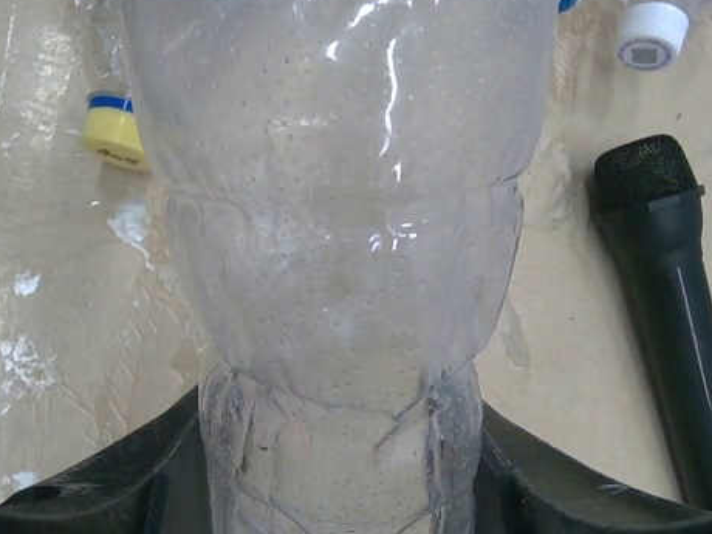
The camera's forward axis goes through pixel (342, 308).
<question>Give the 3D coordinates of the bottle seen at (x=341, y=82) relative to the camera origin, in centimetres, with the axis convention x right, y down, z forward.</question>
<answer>(0.0, -2.4, 6.3)</answer>
